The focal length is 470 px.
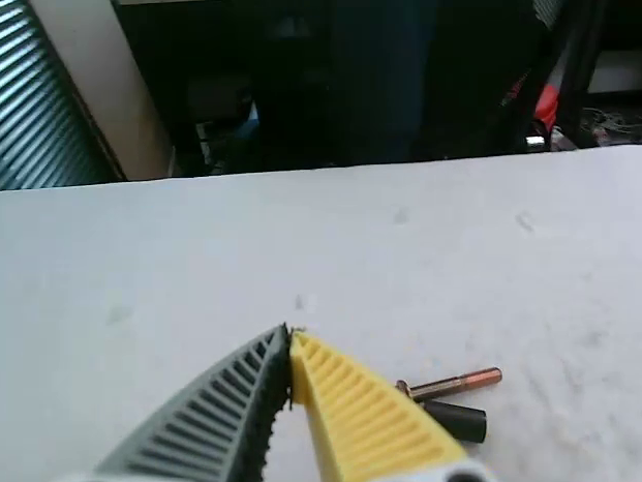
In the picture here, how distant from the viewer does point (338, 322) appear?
0.336 metres

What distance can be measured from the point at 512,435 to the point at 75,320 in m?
0.329

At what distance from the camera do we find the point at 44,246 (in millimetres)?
459

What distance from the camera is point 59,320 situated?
38.0 centimetres

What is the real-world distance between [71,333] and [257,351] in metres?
0.311

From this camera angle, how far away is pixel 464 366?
0.295 meters

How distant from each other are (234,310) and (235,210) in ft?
0.447

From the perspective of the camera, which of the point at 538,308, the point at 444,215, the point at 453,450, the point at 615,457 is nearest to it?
the point at 453,450

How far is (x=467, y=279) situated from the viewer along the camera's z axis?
351 millimetres

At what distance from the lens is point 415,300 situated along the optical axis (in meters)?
0.341

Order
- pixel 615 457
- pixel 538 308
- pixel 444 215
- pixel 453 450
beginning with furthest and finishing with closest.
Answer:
pixel 444 215
pixel 538 308
pixel 615 457
pixel 453 450

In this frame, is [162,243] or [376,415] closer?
[376,415]

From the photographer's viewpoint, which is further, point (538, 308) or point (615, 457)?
point (538, 308)

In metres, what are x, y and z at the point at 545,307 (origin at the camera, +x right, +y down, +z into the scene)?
(0.154, 0.046, 0.321)

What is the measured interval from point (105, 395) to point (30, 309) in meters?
0.135

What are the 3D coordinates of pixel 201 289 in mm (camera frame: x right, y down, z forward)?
(-100, 40, 390)

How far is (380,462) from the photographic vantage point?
0.081 m

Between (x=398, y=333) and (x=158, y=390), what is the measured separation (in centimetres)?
16.6

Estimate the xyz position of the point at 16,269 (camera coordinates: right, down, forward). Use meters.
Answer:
(-0.284, 0.026, 0.437)

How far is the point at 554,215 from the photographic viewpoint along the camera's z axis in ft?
1.308

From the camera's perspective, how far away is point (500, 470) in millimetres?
245

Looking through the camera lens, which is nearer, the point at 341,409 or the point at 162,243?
the point at 341,409

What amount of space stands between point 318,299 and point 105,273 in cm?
20.1
